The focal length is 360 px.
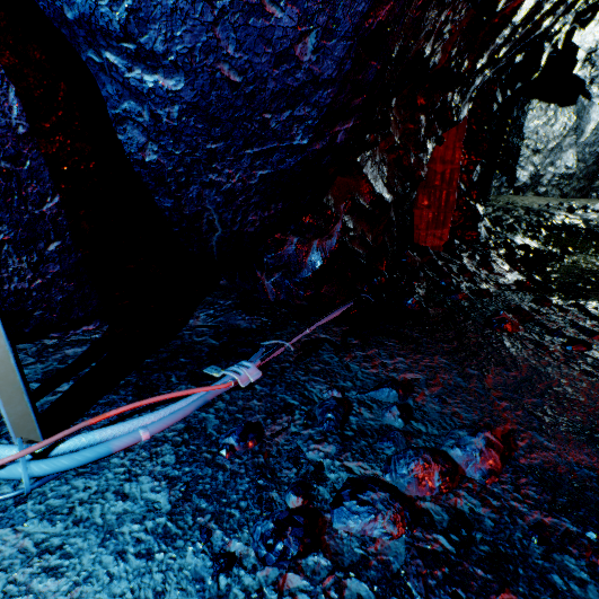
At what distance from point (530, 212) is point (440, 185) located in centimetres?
582

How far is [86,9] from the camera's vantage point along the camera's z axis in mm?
1585

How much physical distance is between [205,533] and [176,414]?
0.78 meters

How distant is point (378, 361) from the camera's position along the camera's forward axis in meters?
2.73

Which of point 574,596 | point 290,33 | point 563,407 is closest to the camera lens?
point 574,596

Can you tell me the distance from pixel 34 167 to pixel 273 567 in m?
2.42

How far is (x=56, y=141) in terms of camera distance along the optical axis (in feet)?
7.18

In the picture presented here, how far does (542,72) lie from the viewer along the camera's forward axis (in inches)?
394

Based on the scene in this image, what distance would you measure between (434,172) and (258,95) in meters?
3.78

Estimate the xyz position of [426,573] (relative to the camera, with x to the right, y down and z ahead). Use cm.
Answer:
(48, 103, 130)

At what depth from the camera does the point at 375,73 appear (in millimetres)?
1962

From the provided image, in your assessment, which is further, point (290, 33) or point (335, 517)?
point (290, 33)

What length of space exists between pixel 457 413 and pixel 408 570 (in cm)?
105

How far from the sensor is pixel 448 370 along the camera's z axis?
261cm

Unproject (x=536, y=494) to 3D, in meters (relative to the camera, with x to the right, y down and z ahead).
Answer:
(1.11, 0.91, 1.60)

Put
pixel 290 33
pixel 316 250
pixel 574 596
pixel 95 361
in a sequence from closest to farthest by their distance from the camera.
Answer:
pixel 574 596
pixel 290 33
pixel 95 361
pixel 316 250

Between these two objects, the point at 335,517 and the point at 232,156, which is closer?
the point at 335,517

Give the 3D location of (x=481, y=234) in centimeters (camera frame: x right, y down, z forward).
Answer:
(302, -108, 584)

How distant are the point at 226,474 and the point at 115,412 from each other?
0.75 meters

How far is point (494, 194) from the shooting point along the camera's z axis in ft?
37.8

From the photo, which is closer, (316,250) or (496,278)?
(316,250)

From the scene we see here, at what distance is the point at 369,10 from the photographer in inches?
63.9

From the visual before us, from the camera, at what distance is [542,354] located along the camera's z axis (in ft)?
9.18
